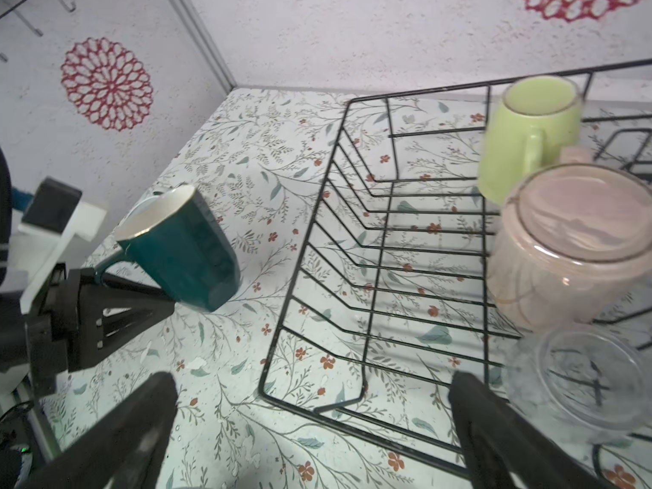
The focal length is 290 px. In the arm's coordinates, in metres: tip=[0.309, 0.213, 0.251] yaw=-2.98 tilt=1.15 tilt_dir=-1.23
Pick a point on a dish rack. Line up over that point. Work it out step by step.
Dish rack: pixel (387, 304)
Going straight down, the gripper lands at: (398, 431)
Error right in the picture ~ 0.005 m (measured parallel to the ground, though from here the point appears left of the landing spot)
Error up in the picture ~ 0.119 m
Picture right, in the arm's axes = (cos(yaw), sin(yaw)) = (cos(-2.98), sin(-2.98)) = (-0.987, -0.161)
Picture up, in the arm's axes = (-sin(yaw), cos(yaw)) = (0.161, -0.987)
Move = error right * picture right + error up * picture up = 0.005 * (-0.987, -0.161) + 0.119 * (0.161, -0.987) = (0.014, -0.118) m
Target = tip + move = (0.309, 0.213) + (0.014, -0.118) = (0.323, 0.095) m
Length of the move = sqrt(0.014**2 + (-0.118)**2) = 0.119 m
Already lined up (within 0.02 m)? 0.119 >= 0.02, so no
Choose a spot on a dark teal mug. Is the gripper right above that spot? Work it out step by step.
Dark teal mug: pixel (170, 237)
Going straight down, the gripper lands at: (398, 431)
Error right in the picture ~ -0.153 m
Error up in the picture ~ 0.129 m
Picture right, in the arm's axes = (cos(yaw), sin(yaw)) = (cos(-2.98), sin(-2.98)) = (-0.987, -0.161)
Picture up, in the arm's axes = (-sin(yaw), cos(yaw)) = (0.161, -0.987)
Move = error right * picture right + error up * picture up = -0.153 * (-0.987, -0.161) + 0.129 * (0.161, -0.987) = (0.172, -0.103) m
Target = tip + move = (0.309, 0.213) + (0.172, -0.103) = (0.481, 0.110) m
Length of the move = sqrt(0.172**2 + (-0.103)**2) = 0.200 m
Lined up (within 0.02 m)? 0.200 >= 0.02, so no
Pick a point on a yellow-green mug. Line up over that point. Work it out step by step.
Yellow-green mug: pixel (535, 121)
Going straight down, the gripper lands at: (398, 431)
Error right in the picture ~ 0.165 m
Error up in the picture ~ 0.198 m
Picture right, in the arm's axes = (cos(yaw), sin(yaw)) = (cos(-2.98), sin(-2.98)) = (-0.987, -0.161)
Picture up, in the arm's axes = (-sin(yaw), cos(yaw)) = (0.161, -0.987)
Move = error right * picture right + error up * picture up = 0.165 * (-0.987, -0.161) + 0.198 * (0.161, -0.987) = (-0.131, -0.222) m
Target = tip + move = (0.309, 0.213) + (-0.131, -0.222) = (0.178, -0.009) m
Length of the move = sqrt((-0.131)**2 + (-0.222)**2) = 0.258 m
Already lined up (within 0.02 m)? 0.258 >= 0.02, so no
